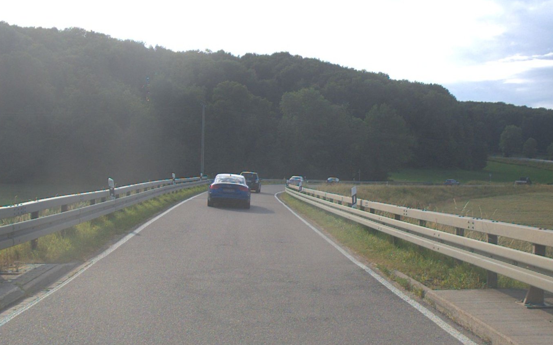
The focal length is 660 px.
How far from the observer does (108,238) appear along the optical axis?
1358 cm

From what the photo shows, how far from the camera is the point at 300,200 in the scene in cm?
3252

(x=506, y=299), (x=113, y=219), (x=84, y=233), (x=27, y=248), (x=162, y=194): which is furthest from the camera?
(x=162, y=194)

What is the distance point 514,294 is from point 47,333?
501 cm

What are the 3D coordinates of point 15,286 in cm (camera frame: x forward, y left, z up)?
(763, 308, -128)

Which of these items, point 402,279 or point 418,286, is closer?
point 418,286

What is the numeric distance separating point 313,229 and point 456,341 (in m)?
11.3

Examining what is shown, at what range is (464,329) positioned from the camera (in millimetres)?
6429

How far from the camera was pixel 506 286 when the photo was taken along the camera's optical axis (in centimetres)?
800

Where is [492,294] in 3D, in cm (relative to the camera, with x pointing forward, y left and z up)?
(754, -245, -132)

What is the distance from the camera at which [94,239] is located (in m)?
12.8

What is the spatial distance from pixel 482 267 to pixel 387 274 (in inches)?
60.8

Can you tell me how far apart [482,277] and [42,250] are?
6975 millimetres

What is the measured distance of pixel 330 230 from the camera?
57.3ft

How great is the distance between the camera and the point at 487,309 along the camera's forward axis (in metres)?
6.71

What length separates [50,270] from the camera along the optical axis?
29.9ft

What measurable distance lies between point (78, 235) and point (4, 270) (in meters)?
3.67

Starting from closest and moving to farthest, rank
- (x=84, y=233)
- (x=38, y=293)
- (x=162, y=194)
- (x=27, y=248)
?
(x=38, y=293)
(x=27, y=248)
(x=84, y=233)
(x=162, y=194)

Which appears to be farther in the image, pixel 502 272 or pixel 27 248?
pixel 27 248

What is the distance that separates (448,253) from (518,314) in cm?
367

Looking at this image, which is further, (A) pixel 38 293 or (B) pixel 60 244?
(B) pixel 60 244

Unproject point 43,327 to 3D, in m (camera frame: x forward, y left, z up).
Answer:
(6.04, 2.17, -1.38)

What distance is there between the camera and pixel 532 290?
24.0ft
